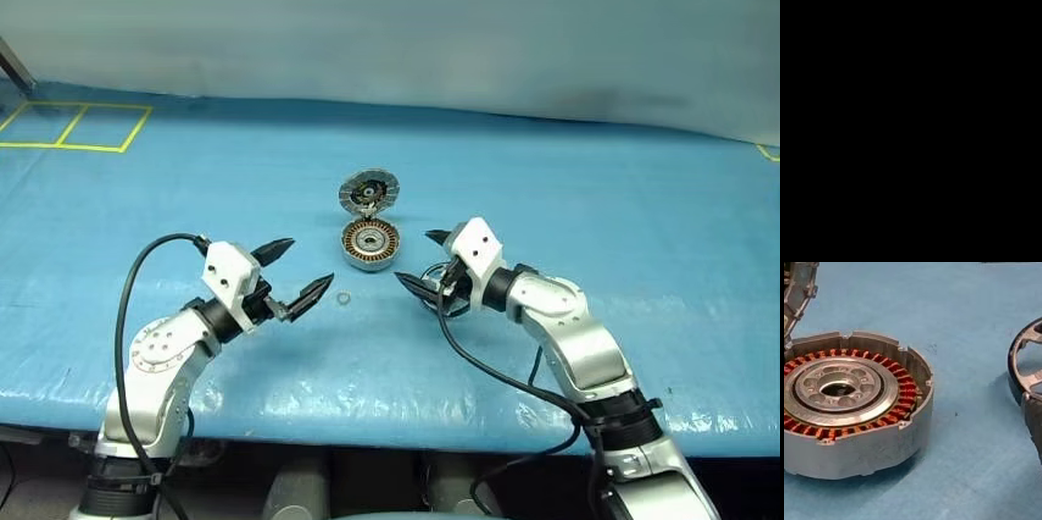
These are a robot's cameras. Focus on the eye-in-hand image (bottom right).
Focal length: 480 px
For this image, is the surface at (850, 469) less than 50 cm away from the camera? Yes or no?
yes
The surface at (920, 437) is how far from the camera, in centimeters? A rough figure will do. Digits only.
23
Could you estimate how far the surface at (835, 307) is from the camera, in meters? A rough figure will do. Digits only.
0.38
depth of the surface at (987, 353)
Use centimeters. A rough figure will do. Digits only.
33
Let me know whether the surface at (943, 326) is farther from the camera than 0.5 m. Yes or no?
no
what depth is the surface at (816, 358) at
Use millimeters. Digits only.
260
